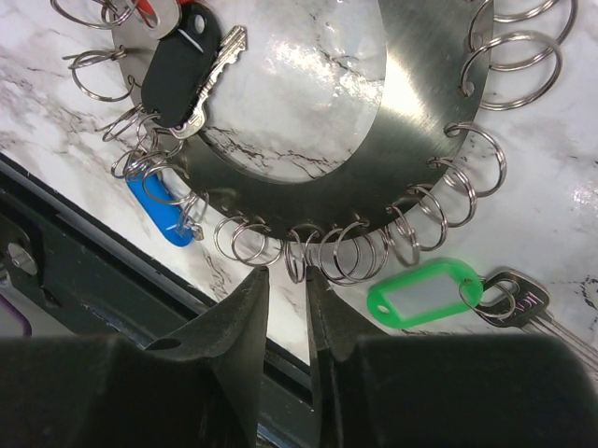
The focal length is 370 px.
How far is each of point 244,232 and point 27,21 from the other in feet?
0.46

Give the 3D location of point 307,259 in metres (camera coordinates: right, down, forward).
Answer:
(0.003, 0.015, 0.163)

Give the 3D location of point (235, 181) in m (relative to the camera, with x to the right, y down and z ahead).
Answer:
(-0.028, -0.019, 0.155)

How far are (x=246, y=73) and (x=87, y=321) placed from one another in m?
0.27

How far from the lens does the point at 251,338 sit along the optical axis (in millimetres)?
110

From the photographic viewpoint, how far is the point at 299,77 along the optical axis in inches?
4.87

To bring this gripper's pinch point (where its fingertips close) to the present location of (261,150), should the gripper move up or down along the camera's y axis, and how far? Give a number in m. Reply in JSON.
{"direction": "up", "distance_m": 0.049}

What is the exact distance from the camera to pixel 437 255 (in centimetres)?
13.3

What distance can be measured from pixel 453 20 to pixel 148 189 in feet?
0.47

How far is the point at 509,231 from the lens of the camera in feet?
0.39

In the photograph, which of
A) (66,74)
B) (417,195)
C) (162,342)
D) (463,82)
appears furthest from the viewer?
(66,74)

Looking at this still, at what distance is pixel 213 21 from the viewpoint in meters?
0.12

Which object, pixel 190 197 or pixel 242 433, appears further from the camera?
pixel 190 197

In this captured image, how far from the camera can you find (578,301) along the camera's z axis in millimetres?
119

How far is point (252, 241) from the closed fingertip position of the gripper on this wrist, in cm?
3.1

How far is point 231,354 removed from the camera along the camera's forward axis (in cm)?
8.0

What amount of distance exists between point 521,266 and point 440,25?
8.1cm

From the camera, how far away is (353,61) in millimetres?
113

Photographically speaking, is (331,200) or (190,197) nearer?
(331,200)

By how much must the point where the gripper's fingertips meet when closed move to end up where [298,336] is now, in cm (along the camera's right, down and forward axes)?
(0.5, 3.9, 4.4)

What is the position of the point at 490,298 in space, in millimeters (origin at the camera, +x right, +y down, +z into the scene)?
(68, 26, 132)

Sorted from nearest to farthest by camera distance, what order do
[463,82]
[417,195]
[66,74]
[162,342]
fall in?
[162,342]
[463,82]
[417,195]
[66,74]

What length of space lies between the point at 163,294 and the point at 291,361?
0.323 feet

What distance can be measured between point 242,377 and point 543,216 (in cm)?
10.0

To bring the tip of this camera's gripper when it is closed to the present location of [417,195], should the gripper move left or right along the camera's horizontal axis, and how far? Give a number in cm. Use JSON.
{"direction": "right", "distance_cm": 4.5}

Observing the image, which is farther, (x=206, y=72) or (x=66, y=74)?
(x=66, y=74)

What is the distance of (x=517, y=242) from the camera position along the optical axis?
0.389 ft
